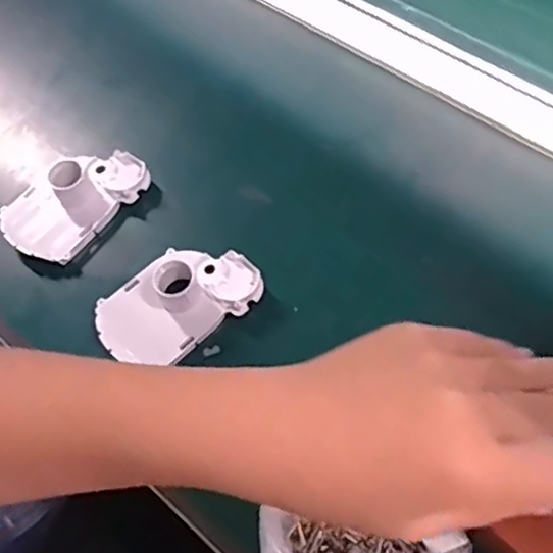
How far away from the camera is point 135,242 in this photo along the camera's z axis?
473 mm

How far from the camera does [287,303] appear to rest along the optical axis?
0.440m

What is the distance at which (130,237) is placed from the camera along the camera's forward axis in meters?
0.476

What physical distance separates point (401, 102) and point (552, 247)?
0.528 ft

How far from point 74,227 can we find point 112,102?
0.398ft

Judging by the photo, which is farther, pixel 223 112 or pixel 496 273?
pixel 223 112

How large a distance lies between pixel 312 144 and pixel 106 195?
156 mm

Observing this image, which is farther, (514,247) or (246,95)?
(246,95)

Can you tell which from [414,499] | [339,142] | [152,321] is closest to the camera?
[414,499]

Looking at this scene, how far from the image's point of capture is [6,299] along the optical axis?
1.514ft

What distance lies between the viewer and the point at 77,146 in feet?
1.741

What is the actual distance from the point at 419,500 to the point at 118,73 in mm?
439

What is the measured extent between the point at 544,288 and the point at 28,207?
0.363 meters

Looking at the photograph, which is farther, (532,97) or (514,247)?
(532,97)

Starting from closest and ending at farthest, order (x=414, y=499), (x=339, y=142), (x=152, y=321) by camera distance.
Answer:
1. (x=414, y=499)
2. (x=152, y=321)
3. (x=339, y=142)

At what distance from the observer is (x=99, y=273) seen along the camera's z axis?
471mm

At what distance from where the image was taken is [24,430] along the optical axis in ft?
0.979

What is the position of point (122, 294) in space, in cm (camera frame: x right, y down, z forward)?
(-10.2, 1.1, 44.9)

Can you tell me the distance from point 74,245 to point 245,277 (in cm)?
12.7

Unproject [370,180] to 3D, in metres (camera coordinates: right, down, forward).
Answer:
(0.068, -0.070, 0.478)

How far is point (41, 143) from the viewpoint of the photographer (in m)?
0.529

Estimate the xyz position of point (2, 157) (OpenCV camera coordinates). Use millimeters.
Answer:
(-215, -94, 523)

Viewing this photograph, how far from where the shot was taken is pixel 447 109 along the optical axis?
1.690ft
